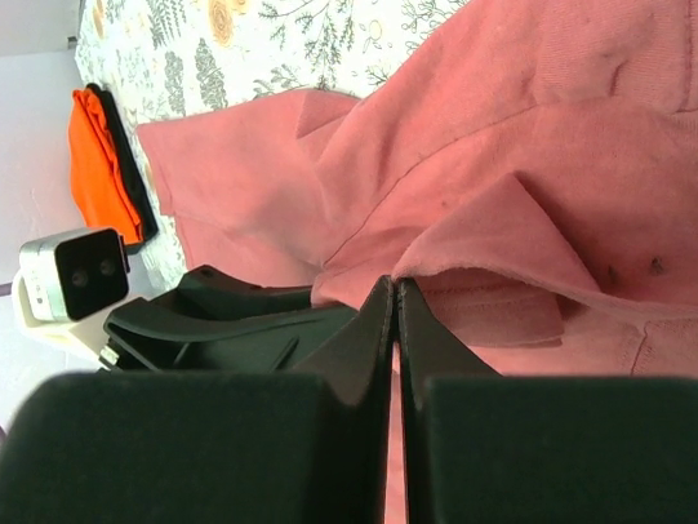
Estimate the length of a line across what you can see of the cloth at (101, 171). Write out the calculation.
Actual span ≈ 21.2 cm
Edge pixels: (73, 94), (128, 246)
Span in the image = √((128 - 73)² + (246 - 94)²) = 162 px
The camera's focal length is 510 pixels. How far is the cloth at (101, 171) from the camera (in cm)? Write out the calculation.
Depth = focal length × actual span / span in the image = 510 × 21.2 / 162 = 66.7 cm
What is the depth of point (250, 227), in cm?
40.1
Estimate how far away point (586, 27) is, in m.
0.129
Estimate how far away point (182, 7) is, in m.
0.400
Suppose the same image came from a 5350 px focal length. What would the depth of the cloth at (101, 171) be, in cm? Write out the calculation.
Depth = focal length × actual span / span in the image = 5350 × 21.2 / 162 = 700.1 cm
